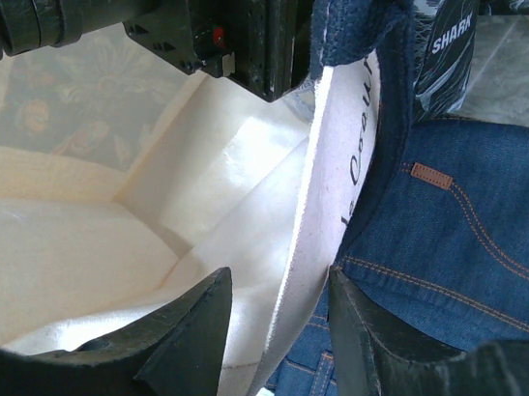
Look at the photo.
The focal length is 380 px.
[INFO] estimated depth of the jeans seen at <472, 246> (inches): 10.4
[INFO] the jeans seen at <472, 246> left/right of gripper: right
